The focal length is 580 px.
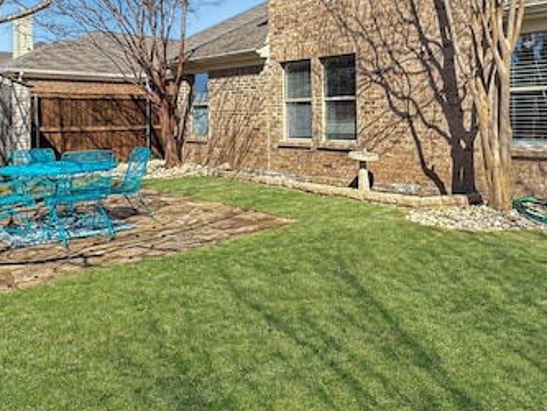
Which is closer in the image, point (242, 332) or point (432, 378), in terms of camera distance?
point (432, 378)

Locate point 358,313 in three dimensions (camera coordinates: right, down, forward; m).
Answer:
(0.72, 0.88, 4.86)

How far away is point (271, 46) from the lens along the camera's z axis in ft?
45.3

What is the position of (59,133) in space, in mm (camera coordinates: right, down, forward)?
(-6041, -2130, 17665)

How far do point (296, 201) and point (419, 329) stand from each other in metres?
6.03

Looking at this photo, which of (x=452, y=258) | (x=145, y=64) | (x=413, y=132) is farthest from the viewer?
(x=145, y=64)

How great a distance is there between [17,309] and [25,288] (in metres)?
0.65

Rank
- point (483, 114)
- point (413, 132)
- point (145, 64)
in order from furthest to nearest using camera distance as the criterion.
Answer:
point (145, 64) > point (413, 132) > point (483, 114)

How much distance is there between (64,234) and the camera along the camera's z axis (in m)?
7.53

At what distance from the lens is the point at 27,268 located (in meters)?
6.76

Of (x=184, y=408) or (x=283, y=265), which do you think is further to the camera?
(x=283, y=265)

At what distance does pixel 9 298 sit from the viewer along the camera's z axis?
5731 mm

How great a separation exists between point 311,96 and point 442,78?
373 centimetres

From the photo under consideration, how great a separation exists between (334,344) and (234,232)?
3952 millimetres

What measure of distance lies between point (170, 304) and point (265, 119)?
373 inches

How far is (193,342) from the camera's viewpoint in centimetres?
448

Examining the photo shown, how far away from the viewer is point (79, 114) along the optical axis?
18.0m

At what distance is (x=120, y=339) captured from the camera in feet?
15.2

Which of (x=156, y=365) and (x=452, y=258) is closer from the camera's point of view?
(x=156, y=365)

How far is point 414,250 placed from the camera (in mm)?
6661

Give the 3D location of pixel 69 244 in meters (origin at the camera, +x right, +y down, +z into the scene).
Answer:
(-2.51, 0.45, 7.88)

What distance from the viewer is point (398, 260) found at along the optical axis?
6.32 m

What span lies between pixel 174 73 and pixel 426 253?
12203 mm
